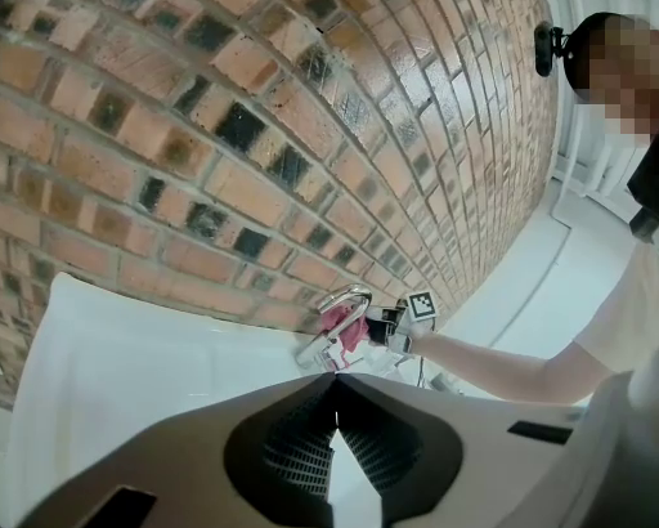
Find which of the pink cloth seen at (355, 332) and the spot at pixel (480, 235) lies farther from the camera. -> spot at pixel (480, 235)
Give the depth of the spot at pixel (183, 170) relative to the camera. [cm] Just the number. -> 18.8
So how far away from us is the spot at pixel (409, 314) in this picture in cm? Just the number. -> 38.8
From the viewpoint of this shot, is the spot at pixel (444, 321) under 200 cm away? True or false? -> true
Please tell me the depth of the spot at pixel (409, 186) as seen from the camera. [cm] Just the number. -> 36.2
Relative to the camera, is the spot at pixel (361, 323) nearer than the spot at pixel (215, 294)? True or false? -> false
